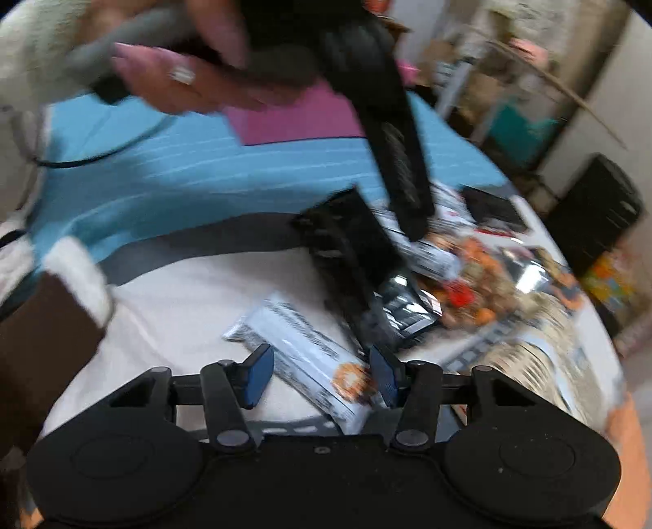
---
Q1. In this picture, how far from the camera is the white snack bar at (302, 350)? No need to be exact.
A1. 6 in.

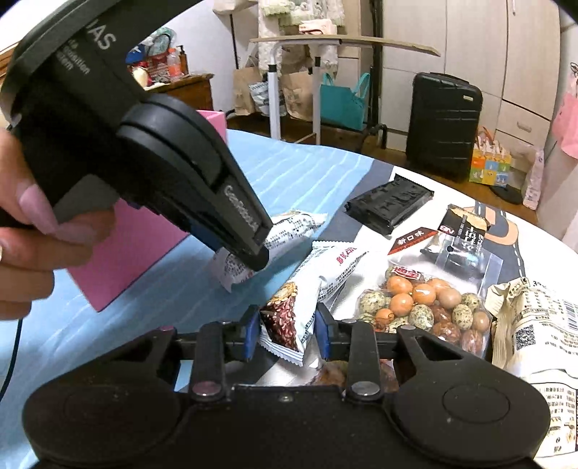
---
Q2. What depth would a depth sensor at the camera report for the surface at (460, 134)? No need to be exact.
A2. 40 in.

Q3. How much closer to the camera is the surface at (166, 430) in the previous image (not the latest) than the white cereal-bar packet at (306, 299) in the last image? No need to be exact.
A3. 3 in.

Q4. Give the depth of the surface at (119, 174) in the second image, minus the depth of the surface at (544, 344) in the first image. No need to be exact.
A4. -3 in.

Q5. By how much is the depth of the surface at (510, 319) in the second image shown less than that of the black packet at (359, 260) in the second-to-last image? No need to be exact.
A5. 3 in.

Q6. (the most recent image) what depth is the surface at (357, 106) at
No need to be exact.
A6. 49 in.

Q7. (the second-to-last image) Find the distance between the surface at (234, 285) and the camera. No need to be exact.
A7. 8 in.

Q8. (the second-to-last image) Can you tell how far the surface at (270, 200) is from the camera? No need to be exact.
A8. 10 in.

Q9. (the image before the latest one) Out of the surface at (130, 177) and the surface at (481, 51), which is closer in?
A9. The surface at (130, 177).

